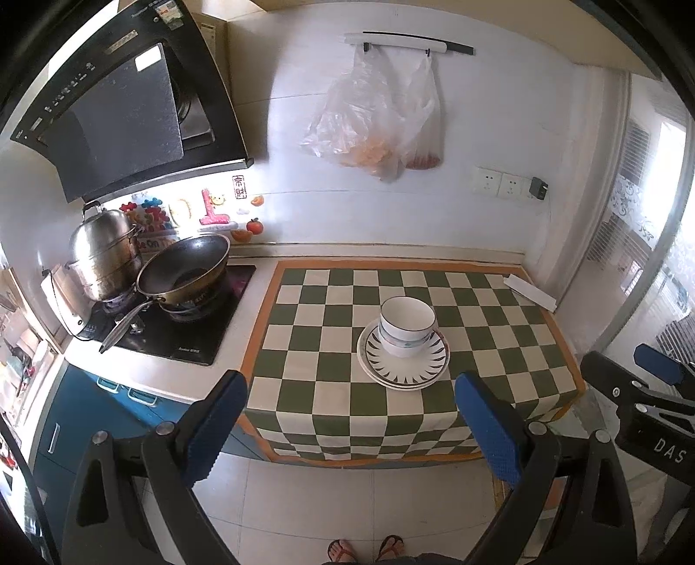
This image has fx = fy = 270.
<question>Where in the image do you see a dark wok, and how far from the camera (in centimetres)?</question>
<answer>[185, 267], 73.8 cm</answer>
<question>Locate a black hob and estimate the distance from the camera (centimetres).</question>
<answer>[182, 337], 62.1 cm</answer>
